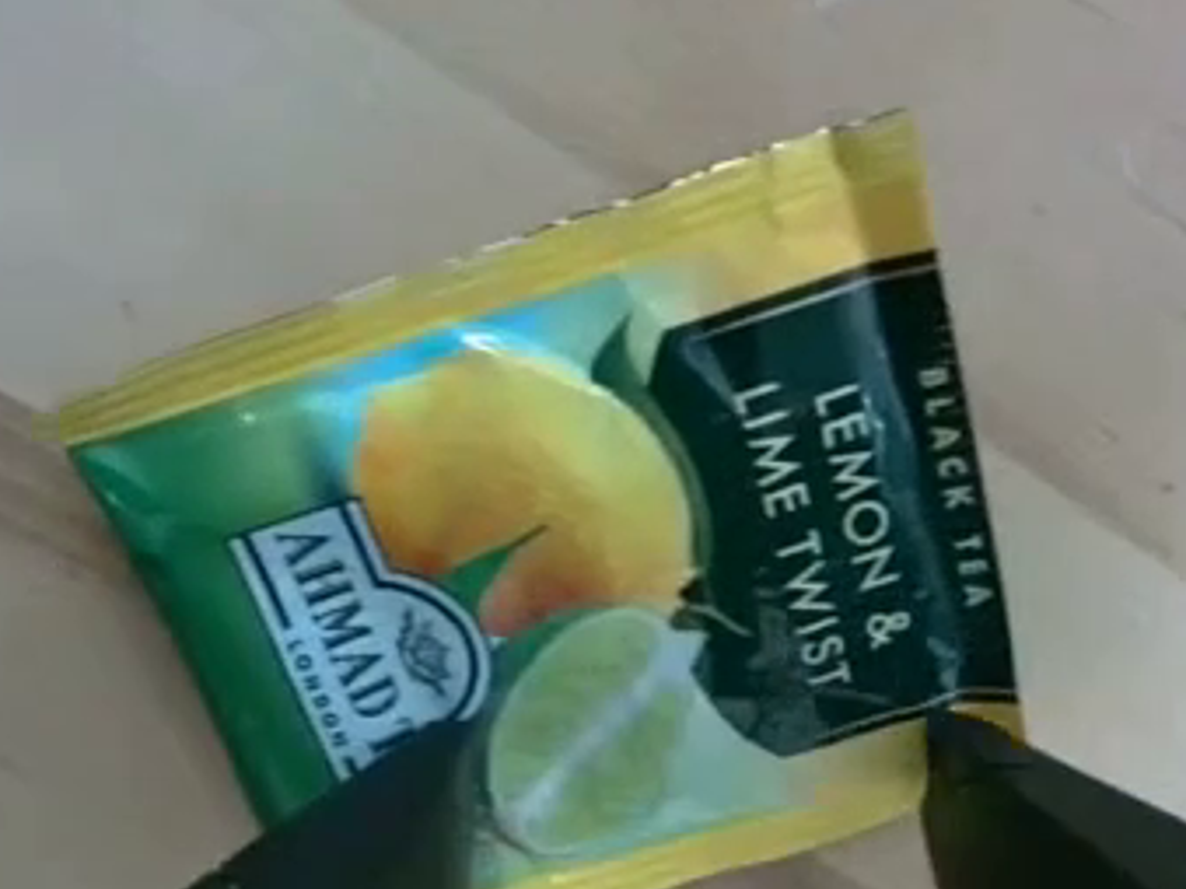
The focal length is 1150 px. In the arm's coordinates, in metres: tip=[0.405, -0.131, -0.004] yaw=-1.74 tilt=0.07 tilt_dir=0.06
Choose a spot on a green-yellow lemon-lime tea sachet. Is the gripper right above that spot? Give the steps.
Green-yellow lemon-lime tea sachet: at (554, 495)
Going straight down, the gripper lands at: (722, 780)
Gap right in the image ≈ -0.015 m
Gap up in the image ≈ 0.028 m
Image right, in the arm's axes = (cos(yaw), sin(yaw)) = (cos(-1.74), sin(-1.74)) = (-0.168, -0.986)
Image up, in the arm's axes = (-sin(yaw), cos(yaw)) = (0.986, -0.168)
Move = gap right * image right + gap up * image up = -0.015 * (-0.168, -0.986) + 0.028 * (0.986, -0.168) = (0.030, 0.010) m
Target = tip + move = (0.405, -0.131) + (0.030, 0.010) = (0.435, -0.121) m
Distance to move = sqrt(0.030^2 + 0.010^2) = 0.032 m
Lined up (within 0.02 m)? 0.032 >= 0.02, so no
